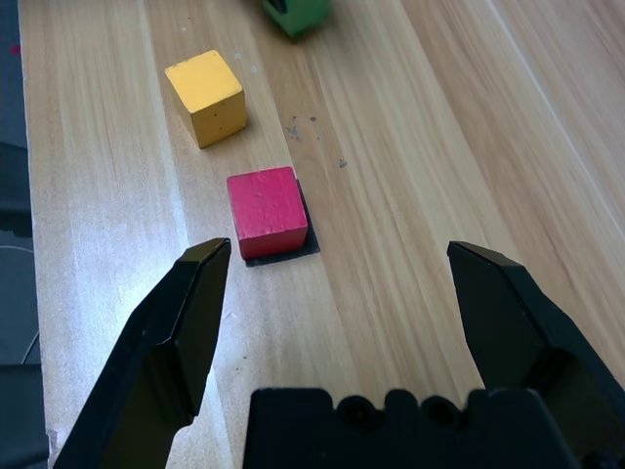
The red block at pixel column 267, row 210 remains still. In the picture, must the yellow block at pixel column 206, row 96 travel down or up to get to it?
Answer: down
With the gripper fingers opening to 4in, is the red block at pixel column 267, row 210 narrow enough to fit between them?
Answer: yes
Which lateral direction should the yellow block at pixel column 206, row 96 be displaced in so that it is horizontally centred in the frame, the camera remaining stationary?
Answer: right
